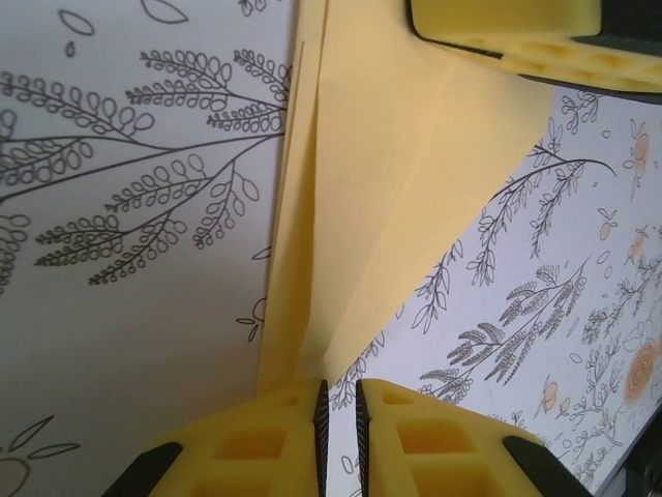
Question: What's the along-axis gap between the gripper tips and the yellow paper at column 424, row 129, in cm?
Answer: approx. 3.6 centimetres

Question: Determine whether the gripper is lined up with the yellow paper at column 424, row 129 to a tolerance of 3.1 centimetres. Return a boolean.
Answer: false

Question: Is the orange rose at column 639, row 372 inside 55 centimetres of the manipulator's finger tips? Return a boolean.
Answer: true

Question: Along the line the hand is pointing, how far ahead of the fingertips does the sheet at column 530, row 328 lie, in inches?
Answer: approx. 2.2 inches

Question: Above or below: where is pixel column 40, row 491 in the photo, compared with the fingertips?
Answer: below

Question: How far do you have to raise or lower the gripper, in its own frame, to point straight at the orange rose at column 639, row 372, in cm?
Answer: 9.7 centimetres down

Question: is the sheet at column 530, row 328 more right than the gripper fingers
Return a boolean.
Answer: true

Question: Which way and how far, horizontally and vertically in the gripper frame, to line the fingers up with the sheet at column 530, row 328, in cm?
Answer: 7.3 centimetres right; 2.3 centimetres down

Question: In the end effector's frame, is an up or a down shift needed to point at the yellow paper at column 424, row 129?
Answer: up

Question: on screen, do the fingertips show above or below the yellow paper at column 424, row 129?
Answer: below

